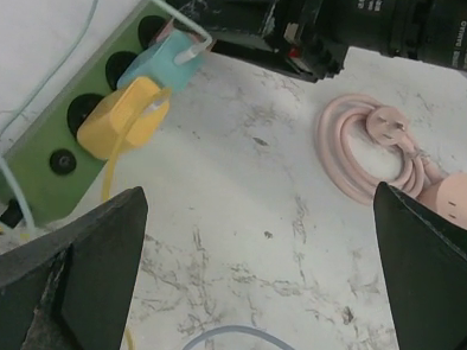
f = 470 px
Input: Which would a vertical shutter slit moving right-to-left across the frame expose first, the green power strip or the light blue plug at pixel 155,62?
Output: the light blue plug
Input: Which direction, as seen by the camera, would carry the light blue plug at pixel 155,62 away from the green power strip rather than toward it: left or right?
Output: right
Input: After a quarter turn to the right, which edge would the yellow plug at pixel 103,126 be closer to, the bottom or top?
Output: top
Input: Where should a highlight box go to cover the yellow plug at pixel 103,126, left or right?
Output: left
